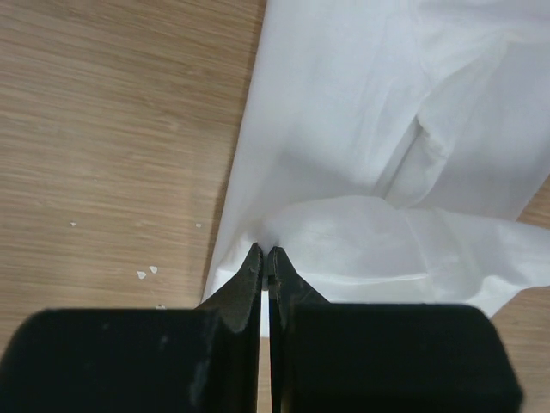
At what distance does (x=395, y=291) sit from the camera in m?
0.204

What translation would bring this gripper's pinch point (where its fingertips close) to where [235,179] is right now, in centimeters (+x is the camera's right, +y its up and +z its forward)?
(-2.3, 3.7, 7.2)

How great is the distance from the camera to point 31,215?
0.704 feet

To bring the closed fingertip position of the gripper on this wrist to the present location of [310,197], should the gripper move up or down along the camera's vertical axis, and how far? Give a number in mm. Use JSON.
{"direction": "up", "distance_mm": 26}

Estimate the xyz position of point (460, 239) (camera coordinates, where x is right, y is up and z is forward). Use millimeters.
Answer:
(113, -19, 206)

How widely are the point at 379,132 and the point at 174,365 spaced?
0.678 feet

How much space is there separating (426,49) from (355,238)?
11.5cm

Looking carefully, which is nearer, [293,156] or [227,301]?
[227,301]

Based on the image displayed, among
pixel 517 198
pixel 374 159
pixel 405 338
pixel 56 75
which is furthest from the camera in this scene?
pixel 517 198

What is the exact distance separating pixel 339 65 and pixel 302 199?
8.7 centimetres

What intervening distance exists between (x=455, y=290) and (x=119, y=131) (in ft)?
0.728

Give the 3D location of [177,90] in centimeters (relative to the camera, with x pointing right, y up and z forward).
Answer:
(-5.6, 6.6, 19.0)

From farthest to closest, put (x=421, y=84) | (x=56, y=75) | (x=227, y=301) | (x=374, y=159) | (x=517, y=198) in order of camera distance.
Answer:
1. (x=517, y=198)
2. (x=374, y=159)
3. (x=421, y=84)
4. (x=56, y=75)
5. (x=227, y=301)

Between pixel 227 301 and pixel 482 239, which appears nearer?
pixel 227 301

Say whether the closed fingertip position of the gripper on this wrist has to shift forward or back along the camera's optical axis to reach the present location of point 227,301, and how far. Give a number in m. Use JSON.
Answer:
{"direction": "back", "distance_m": 0.067}

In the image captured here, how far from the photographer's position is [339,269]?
0.605 ft

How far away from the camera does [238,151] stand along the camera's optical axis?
21.2 centimetres

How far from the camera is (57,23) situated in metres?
0.165

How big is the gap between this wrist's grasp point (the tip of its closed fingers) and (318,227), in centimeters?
4.2

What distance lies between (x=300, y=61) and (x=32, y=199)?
184mm

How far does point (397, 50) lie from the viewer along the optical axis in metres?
0.190

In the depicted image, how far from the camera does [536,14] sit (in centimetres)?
19.3

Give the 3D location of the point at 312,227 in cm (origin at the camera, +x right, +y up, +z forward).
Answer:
(1.9, -1.0, 17.9)

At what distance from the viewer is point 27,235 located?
221 mm

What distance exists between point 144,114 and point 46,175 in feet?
0.239

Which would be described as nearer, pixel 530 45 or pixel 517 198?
pixel 530 45

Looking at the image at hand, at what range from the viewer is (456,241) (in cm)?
20.6
